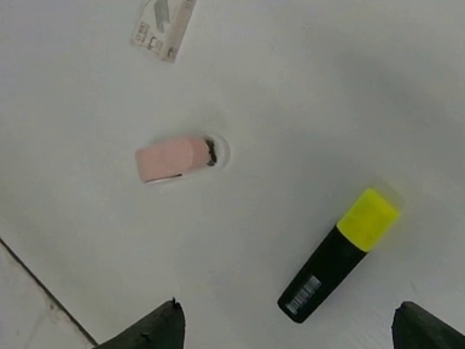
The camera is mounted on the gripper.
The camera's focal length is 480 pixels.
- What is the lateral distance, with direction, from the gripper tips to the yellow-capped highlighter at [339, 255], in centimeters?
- 3.1 cm right
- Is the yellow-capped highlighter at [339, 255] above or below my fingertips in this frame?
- above
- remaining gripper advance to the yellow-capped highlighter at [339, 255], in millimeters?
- 112 mm
